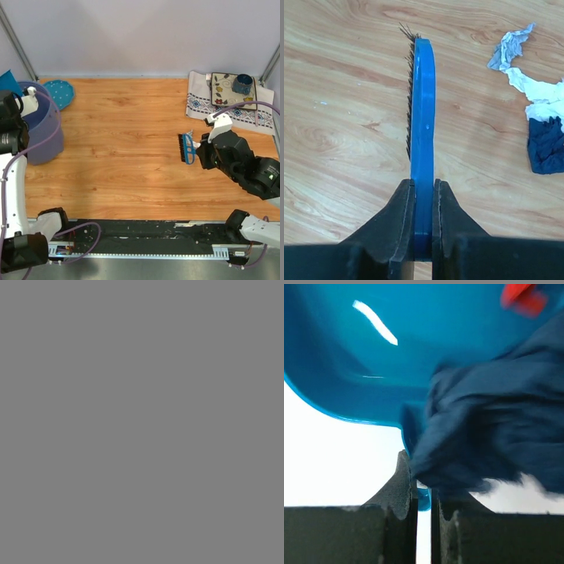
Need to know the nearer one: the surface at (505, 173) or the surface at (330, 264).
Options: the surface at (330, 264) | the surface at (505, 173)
the surface at (330, 264)
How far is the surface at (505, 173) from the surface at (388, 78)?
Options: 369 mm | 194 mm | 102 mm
194 mm
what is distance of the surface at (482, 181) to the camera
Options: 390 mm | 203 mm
390 mm
